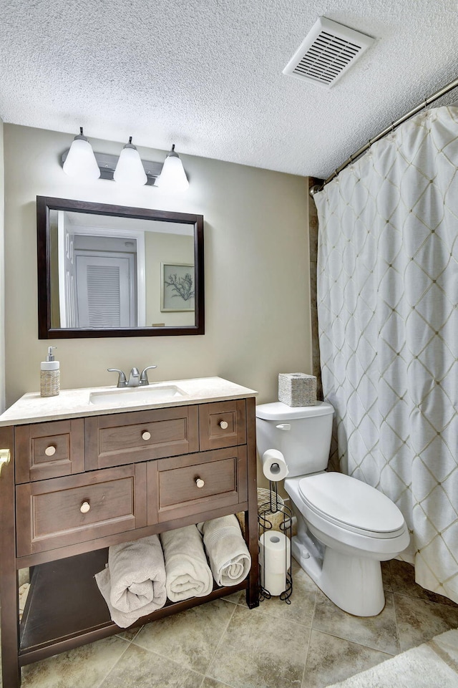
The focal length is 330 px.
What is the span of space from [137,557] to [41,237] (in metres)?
1.52

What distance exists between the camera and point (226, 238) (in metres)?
1.99

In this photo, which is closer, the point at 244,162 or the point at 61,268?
the point at 61,268

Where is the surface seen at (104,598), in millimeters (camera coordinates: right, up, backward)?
(-497, -1016, -1303)

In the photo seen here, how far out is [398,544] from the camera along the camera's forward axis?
4.27 ft

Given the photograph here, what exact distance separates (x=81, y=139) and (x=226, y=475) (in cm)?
171

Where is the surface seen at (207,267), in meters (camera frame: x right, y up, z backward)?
(-0.13, 0.46, -1.94)

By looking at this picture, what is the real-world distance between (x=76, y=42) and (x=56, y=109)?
0.41m

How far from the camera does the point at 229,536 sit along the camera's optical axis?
1490mm

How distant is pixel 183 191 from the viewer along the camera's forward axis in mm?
1850

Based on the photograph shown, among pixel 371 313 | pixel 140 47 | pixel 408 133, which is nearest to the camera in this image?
pixel 140 47

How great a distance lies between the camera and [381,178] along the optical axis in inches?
63.4

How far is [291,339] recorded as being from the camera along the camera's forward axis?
2180mm

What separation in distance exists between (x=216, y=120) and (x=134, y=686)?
2355mm

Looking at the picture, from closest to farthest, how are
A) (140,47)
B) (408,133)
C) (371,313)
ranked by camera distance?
(140,47) → (408,133) → (371,313)

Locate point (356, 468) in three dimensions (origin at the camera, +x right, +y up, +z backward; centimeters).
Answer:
(72, -70, -184)

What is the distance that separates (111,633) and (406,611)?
1.26 metres

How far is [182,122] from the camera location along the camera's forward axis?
160cm

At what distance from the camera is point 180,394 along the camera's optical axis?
1.59 metres

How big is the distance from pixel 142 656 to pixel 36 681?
36 cm

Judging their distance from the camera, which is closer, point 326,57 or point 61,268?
point 326,57

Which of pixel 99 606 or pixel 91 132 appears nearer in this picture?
pixel 99 606

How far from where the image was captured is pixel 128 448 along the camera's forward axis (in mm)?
1263
